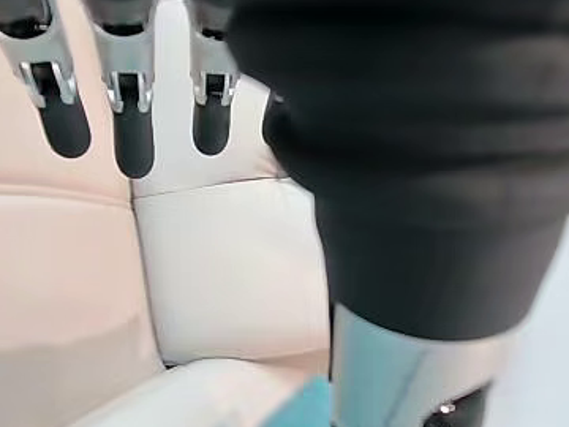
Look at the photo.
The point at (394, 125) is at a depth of 53 mm.
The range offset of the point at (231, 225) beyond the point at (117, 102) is 338 mm.
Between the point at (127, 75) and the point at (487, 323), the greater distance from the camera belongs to the point at (127, 75).
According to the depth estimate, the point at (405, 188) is 55 mm from the camera.
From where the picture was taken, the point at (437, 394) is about 69 mm away.
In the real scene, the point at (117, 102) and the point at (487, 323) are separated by 135 mm, point to point.
